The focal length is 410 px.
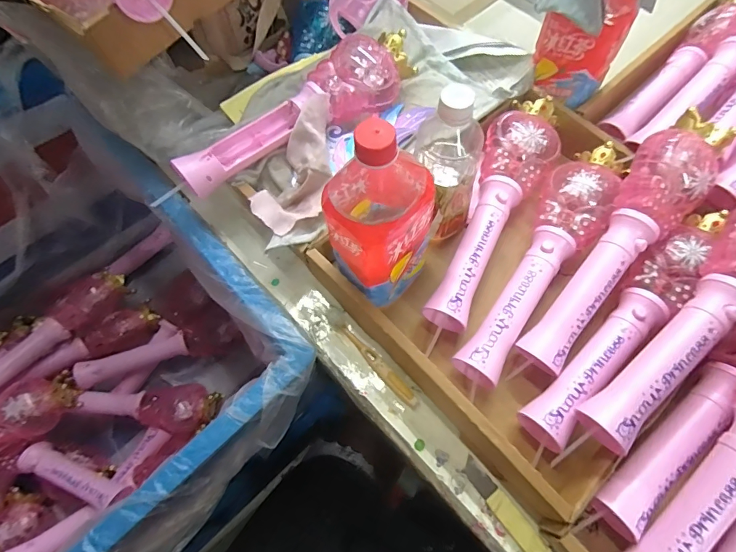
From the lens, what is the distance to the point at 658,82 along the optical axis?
0.523m

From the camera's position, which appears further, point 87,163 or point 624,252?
point 87,163

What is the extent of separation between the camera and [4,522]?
71.3cm

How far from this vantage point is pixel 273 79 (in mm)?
521

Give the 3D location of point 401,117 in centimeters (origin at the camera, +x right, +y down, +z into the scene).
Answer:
(4.4, -20.0, 52.2)

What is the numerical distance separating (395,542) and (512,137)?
50.2cm

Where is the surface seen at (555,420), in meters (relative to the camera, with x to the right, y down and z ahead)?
(0.170, 0.130, 0.360)

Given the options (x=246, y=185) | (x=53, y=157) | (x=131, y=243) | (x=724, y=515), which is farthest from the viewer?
(x=131, y=243)

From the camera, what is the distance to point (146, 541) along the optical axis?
0.401 m

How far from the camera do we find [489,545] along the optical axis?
37.1cm

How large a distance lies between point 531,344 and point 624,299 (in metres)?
0.115

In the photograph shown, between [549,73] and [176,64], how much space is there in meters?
0.471

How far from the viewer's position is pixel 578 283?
41.1cm

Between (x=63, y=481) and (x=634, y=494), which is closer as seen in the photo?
(x=634, y=494)

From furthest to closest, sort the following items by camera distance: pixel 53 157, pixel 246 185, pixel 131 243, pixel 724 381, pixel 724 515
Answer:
1. pixel 131 243
2. pixel 53 157
3. pixel 246 185
4. pixel 724 381
5. pixel 724 515

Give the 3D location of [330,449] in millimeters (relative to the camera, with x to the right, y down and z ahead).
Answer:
(-57, 276, 668)

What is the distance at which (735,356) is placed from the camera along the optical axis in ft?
1.209

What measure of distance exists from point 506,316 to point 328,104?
310mm

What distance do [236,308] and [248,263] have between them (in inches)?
2.68

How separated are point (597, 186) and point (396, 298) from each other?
25.2 cm

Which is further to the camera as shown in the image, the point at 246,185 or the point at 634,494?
the point at 246,185

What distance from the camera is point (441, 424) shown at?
0.418m

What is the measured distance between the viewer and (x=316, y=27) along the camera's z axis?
1.867 ft
